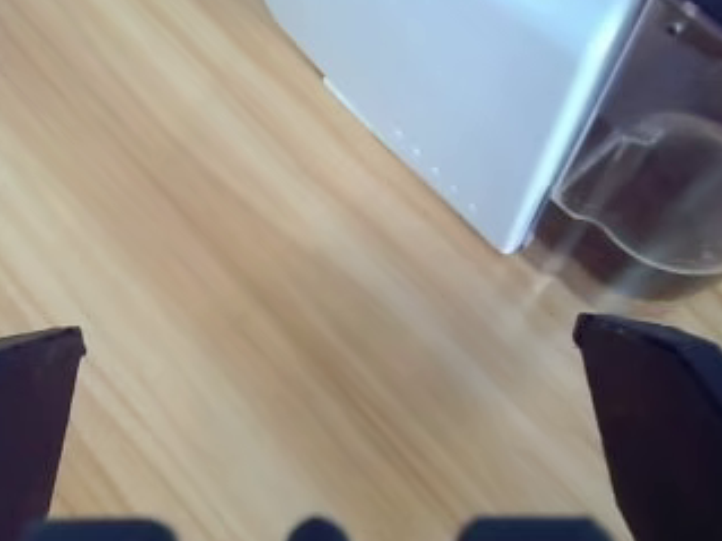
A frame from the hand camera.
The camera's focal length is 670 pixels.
<question>What's the z-distance of point column 460, row 114 from the camera?</question>
<answer>248 mm</answer>
<question>Okay, how far behind point column 637, row 510 does point column 265, row 494 sit?</question>
<answer>176 mm</answer>
<question>Guess how far point column 605, row 98 is from the lens.</question>
<answer>188 mm</answer>
